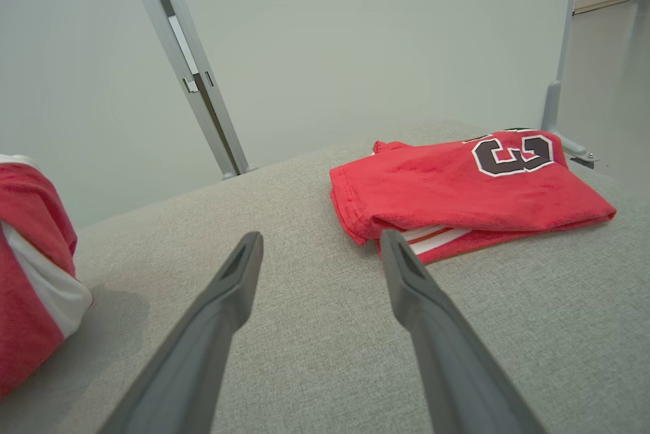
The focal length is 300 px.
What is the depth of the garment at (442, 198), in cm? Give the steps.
Physical size: about 21.9 cm
Opposite edges: (335, 208), (587, 185)
Apparent size = sqrt((587 - 335)^2 + (208 - 185)^2) = 253 px
Depth = focal length * physical size / apparent size = 300 * 21.9 / 253 = 26.0 cm
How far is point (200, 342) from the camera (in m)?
0.067
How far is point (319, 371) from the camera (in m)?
0.196
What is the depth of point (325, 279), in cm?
25.2
